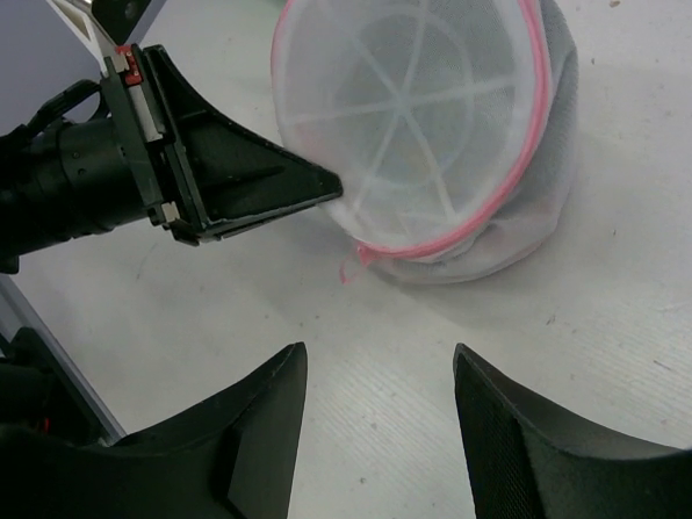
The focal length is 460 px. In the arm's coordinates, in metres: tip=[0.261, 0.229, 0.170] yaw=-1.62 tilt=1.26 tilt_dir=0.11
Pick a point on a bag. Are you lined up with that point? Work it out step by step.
Bag: pixel (437, 103)
Where the gripper would land, going straight down: (494, 392)
Offset right in the image ≈ 0.009 m (measured in the arm's xy plane; from this camera angle, the point appears left of the landing spot)
Offset up in the image ≈ 0.132 m
Image right, in the arm's axes = (cos(yaw), sin(yaw)) = (cos(-1.62), sin(-1.62)) = (-0.049, -0.999)
Image up, in the arm's axes = (-sin(yaw), cos(yaw)) = (0.999, -0.049)
Move = offset right · image right + offset up · image up = 0.009 · (-0.049, -0.999) + 0.132 · (0.999, -0.049) = (0.131, -0.015) m
Target = tip + move = (0.261, 0.229) + (0.131, -0.015) = (0.392, 0.214) m
Length of the move = √(0.131² + (-0.015)²) = 0.132 m
Lined up (within 0.02 m)? 0.132 ≥ 0.02, so no
